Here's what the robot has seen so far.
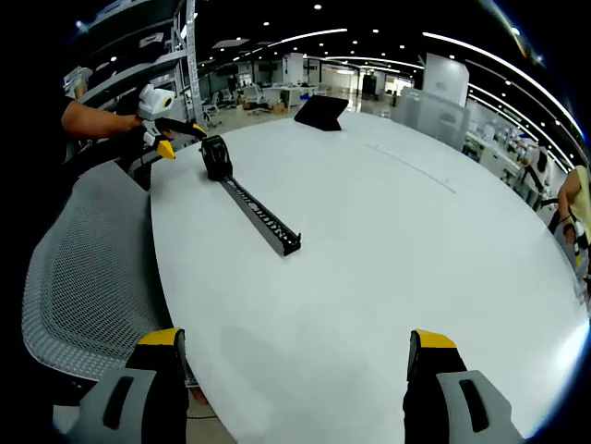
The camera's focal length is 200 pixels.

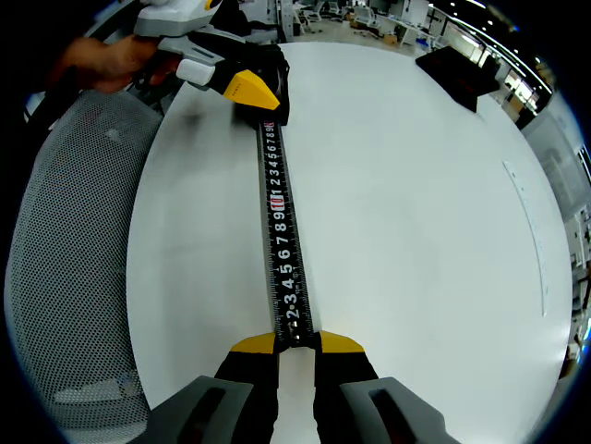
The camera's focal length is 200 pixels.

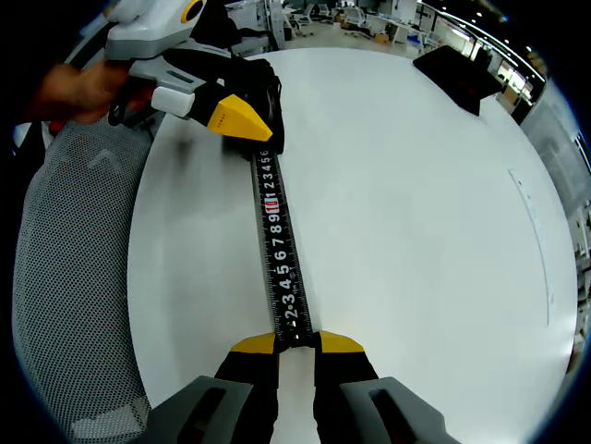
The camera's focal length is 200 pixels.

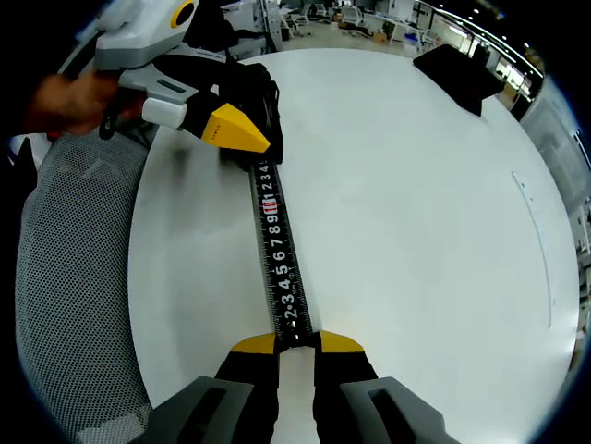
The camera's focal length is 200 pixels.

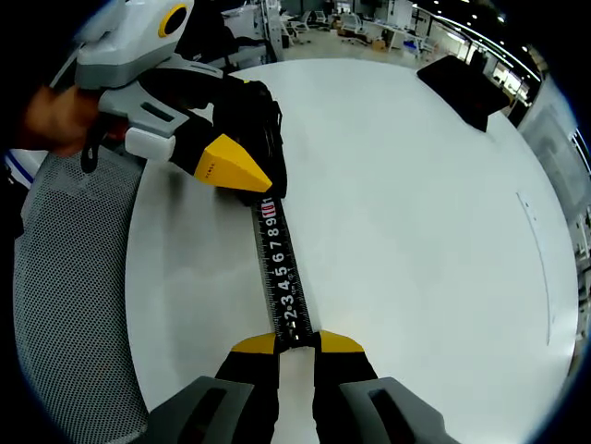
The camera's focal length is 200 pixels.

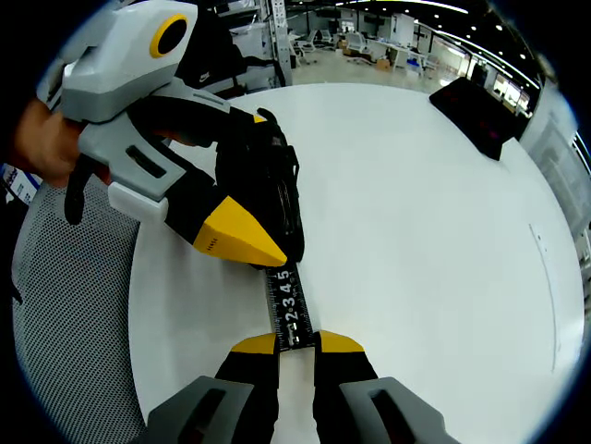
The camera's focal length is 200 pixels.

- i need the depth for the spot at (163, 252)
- 16.8 centimeters
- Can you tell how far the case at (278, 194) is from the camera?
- 11.3 centimeters
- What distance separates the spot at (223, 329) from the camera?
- 13.2 centimeters
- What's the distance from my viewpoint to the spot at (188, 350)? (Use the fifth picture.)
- 12.3 centimeters
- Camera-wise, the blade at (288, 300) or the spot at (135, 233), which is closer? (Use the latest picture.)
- the blade at (288, 300)
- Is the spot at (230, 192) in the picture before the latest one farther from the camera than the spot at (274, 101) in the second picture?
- yes
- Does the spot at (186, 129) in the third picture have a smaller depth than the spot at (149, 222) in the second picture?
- no
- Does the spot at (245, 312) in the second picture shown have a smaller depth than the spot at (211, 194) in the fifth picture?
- yes
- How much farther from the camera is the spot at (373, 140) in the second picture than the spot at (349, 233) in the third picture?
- 3.0 centimeters
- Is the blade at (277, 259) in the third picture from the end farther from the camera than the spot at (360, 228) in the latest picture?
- no
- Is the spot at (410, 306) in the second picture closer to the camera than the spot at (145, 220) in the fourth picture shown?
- yes
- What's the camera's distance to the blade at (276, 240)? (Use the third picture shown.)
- 12.9 centimeters
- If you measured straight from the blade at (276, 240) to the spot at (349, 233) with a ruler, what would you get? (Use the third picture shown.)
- 5.9 centimeters
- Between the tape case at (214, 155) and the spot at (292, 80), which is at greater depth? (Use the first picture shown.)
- the spot at (292, 80)
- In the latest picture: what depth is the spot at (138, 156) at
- 7.1 centimeters
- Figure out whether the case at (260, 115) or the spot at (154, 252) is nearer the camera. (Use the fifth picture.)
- the case at (260, 115)
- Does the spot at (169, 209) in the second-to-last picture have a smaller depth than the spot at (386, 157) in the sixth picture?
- yes
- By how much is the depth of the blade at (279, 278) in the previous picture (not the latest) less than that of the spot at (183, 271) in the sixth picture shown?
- 3.6 centimeters
